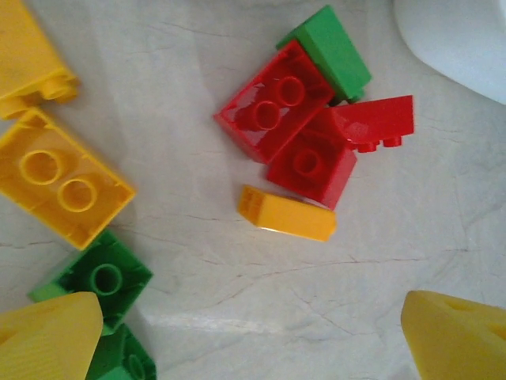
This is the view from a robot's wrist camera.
> If a gripper meant to grasp the rightmost of the yellow lego @ 51,176 or the red plastic building brick @ 267,112 in the image slipped onto the other one, which did it end up grasping?
The yellow lego
> A caption banner slides in from one edge of the photo. From which edge, bottom or top, must it come to cover the green brick @ 322,36 before the yellow lego @ 51,176?
Top
> If you stood in front of the camera looking at it, would the yellow lego @ 51,176 be on your left?
No
